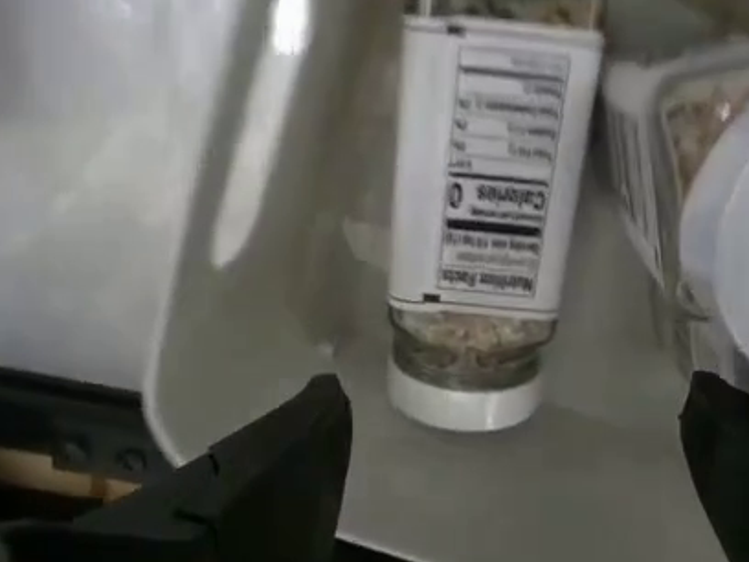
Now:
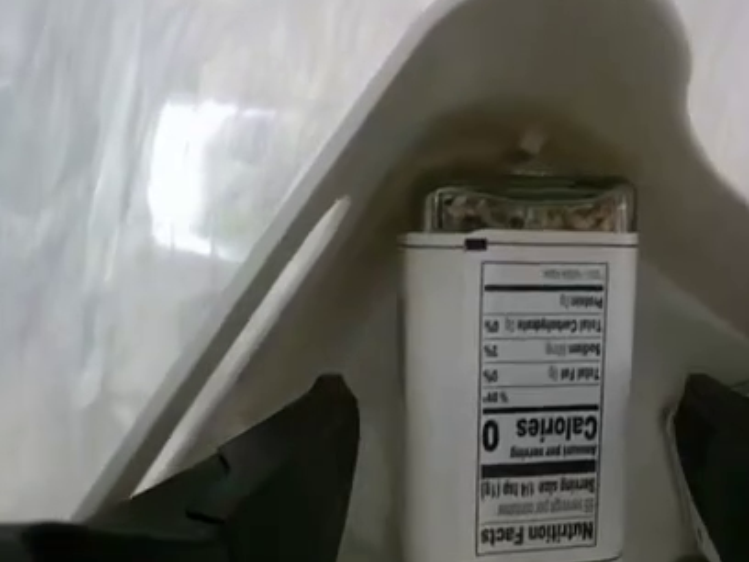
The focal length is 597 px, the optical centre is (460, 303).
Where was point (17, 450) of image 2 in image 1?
[156, 61]
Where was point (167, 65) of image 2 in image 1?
out of view
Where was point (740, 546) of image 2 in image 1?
on the gripper
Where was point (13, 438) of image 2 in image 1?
[152, 50]
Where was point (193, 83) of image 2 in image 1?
out of view
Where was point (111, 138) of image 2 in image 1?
out of view
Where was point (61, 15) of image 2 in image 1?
out of view
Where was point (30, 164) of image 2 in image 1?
out of view
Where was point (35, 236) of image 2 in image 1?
out of view
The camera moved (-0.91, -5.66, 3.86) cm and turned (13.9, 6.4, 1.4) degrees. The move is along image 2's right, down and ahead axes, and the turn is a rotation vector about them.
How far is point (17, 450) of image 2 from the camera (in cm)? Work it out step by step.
In image 1: (156, 61)
Lens distortion: small
Without the rotation = (156, 61) rotated by (-13.9, -6.4, -1.4) degrees = (86, 216)
Shift in y = 216 - 450 = -234 px
Pixels from centre = 216 - 303 = -87 px
Depth = (focal length * move down - pixels from centre * move ahead) / shift = (597 * (-5.66) - (-87) * 3.86) / (-234) = (-3379.02 - (-335.82)) / (-234) = -3043.2 / (-234) = 13.0 cm
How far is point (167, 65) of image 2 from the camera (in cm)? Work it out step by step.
In image 1: out of view, so can't triangulate
Estimated depth: about 11.8 cm
